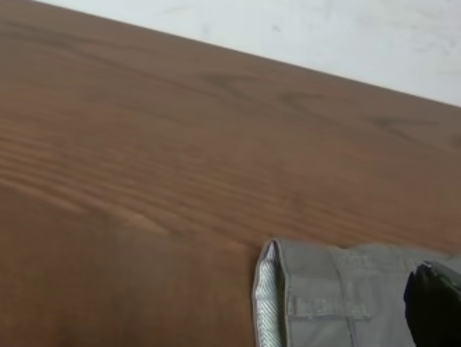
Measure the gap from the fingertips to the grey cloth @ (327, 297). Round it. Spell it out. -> twenty-three centimetres
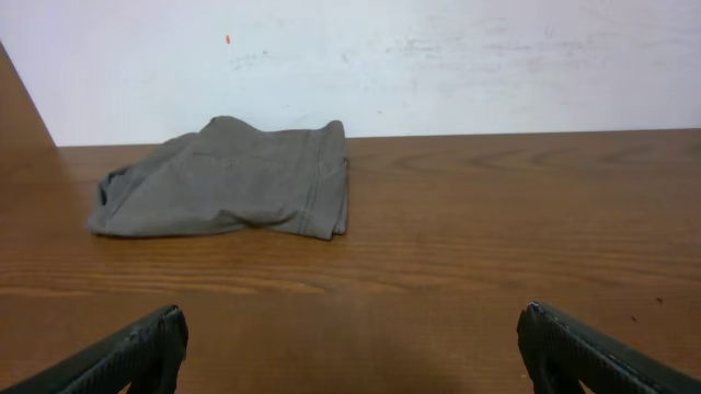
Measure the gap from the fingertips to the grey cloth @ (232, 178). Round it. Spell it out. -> thirty-eight centimetres
